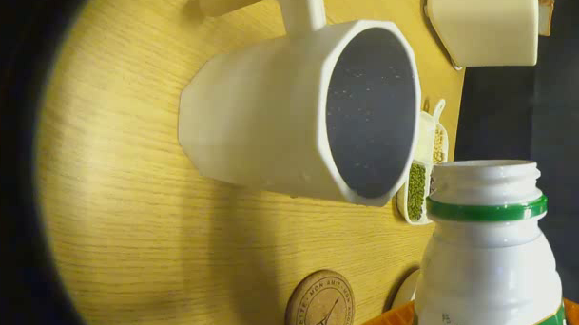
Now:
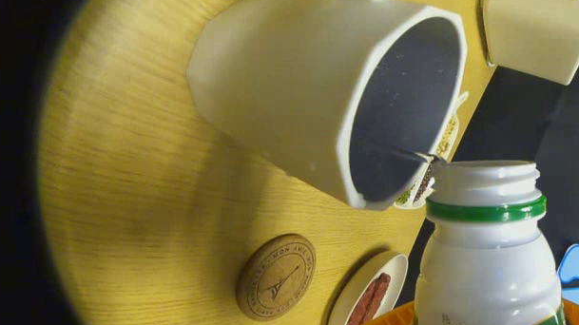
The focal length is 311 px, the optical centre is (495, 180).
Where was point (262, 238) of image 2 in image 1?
[296, 279]
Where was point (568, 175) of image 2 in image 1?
[567, 149]
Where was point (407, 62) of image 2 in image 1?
[365, 77]
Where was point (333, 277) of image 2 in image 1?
[375, 305]
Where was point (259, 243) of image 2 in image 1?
[293, 284]
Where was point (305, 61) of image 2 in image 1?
[274, 95]
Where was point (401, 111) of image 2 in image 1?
[376, 121]
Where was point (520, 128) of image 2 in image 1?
[506, 121]
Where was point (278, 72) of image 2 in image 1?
[254, 112]
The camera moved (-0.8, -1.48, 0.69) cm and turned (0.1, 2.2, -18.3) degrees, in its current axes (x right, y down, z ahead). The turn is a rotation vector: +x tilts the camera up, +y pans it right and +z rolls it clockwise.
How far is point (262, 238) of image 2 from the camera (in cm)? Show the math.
Same point in image 1: (296, 279)
Lens distortion: too large to triangulate
Estimated depth ≈ 17.2 cm
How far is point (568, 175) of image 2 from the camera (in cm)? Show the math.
Same point in image 1: (567, 149)
Lens distortion: too large to triangulate
Estimated depth ≈ 76.5 cm
